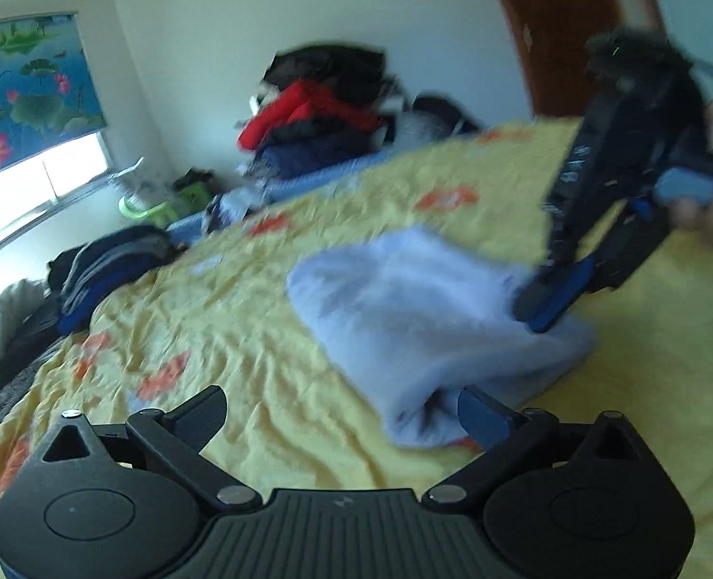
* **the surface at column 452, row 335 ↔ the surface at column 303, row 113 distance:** 1583 millimeters
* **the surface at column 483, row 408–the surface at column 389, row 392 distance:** 68 millimeters
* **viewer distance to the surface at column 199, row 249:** 698 millimeters
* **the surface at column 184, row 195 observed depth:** 2200 millimeters
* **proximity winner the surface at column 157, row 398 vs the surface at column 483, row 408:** the surface at column 483, row 408
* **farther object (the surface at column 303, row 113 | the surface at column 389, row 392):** the surface at column 303, row 113
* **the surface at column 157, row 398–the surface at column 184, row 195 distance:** 2271 millimeters
